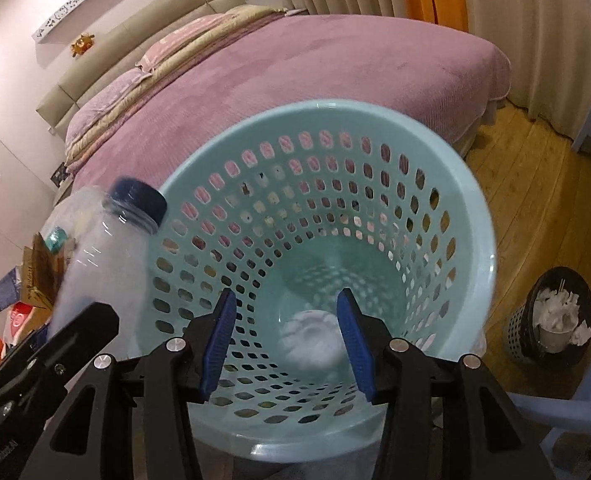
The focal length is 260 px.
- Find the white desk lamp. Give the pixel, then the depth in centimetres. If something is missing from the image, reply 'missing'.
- missing
- Where in the image do you see a light blue perforated basket, and how far from the camera (in centimetres)? If something is missing from the image, reply 'missing'.
- [448, 197], 13.1 centimetres
- i need the depth for the point at [151, 321]
[centimetres]
- 17.8 centimetres or so.
- What distance separates the point at [477, 325] from the camera, in centimetres?
- The depth is 8.4 centimetres.
